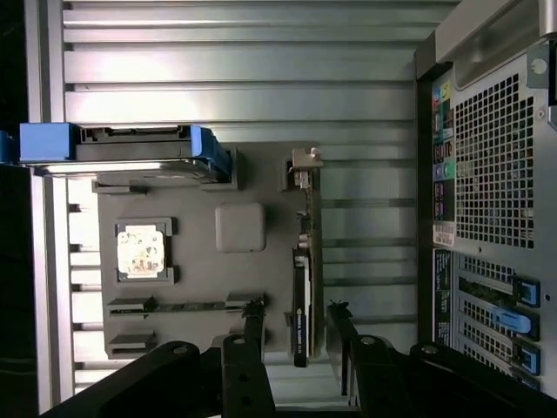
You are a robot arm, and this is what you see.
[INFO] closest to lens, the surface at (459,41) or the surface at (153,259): the surface at (459,41)
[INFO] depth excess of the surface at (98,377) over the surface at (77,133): 16.0 cm
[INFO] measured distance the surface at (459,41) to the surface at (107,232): 34.7 cm
